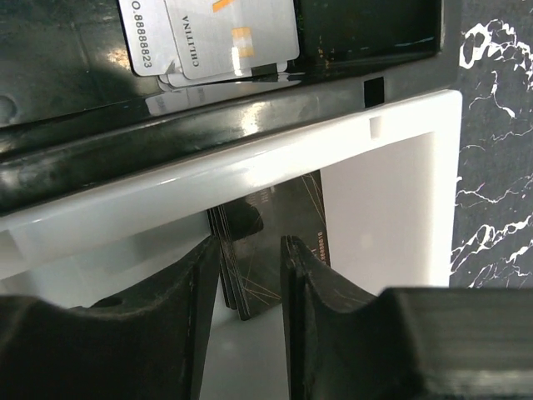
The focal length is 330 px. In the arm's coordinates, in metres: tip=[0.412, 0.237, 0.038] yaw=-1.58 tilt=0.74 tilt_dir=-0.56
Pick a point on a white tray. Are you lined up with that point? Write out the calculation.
White tray: pixel (400, 208)
Spot straight below the gripper: (238, 231)
Error right in the picture ≈ 0.042 m
Error up in the picture ≈ 0.021 m
Picture right, in the arm's axes = (cos(yaw), sin(yaw)) = (cos(-1.58), sin(-1.58)) = (-0.009, -1.000)
Picture up, in the arm's axes = (-sin(yaw), cos(yaw)) = (1.000, -0.009)
Move = error right * picture right + error up * picture up = 0.042 * (-0.009, -1.000) + 0.021 * (1.000, -0.009) = (0.021, -0.042) m
New position = tip + move = (0.412, 0.237) + (0.021, -0.042) = (0.433, 0.195) m
Length of the move = sqrt(0.021^2 + (-0.042)^2) = 0.047 m
Lined up (within 0.02 m)? 0.047 >= 0.02, so no
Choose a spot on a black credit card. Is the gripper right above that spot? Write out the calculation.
Black credit card: pixel (291, 225)
Spot straight below the gripper: (238, 231)
Error right in the picture ≈ 0.029 m
Error up in the picture ≈ -0.001 m
Picture right, in the arm's axes = (cos(yaw), sin(yaw)) = (cos(-1.58), sin(-1.58)) = (-0.009, -1.000)
Picture up, in the arm's axes = (-sin(yaw), cos(yaw)) = (1.000, -0.009)
Move = error right * picture right + error up * picture up = 0.029 * (-0.009, -1.000) + (-0.001) * (1.000, -0.009) = (-0.001, -0.029) m
New position = tip + move = (0.412, 0.237) + (-0.001, -0.029) = (0.411, 0.208) m
Length of the move = sqrt((-0.001)^2 + (-0.029)^2) = 0.029 m
Lined up (within 0.02 m)? 0.029 >= 0.02, so no
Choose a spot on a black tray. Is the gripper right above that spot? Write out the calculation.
Black tray: pixel (84, 100)
Spot straight below the gripper: (238, 231)
Error right in the picture ≈ -0.060 m
Error up in the picture ≈ 0.060 m
Picture right, in the arm's axes = (cos(yaw), sin(yaw)) = (cos(-1.58), sin(-1.58)) = (-0.009, -1.000)
Picture up, in the arm's axes = (-sin(yaw), cos(yaw)) = (1.000, -0.009)
Move = error right * picture right + error up * picture up = -0.060 * (-0.009, -1.000) + 0.060 * (1.000, -0.009) = (0.061, 0.059) m
New position = tip + move = (0.412, 0.237) + (0.061, 0.059) = (0.473, 0.296) m
Length of the move = sqrt(0.061^2 + 0.059^2) = 0.085 m
Lined up (within 0.02 m)? 0.085 >= 0.02, so no
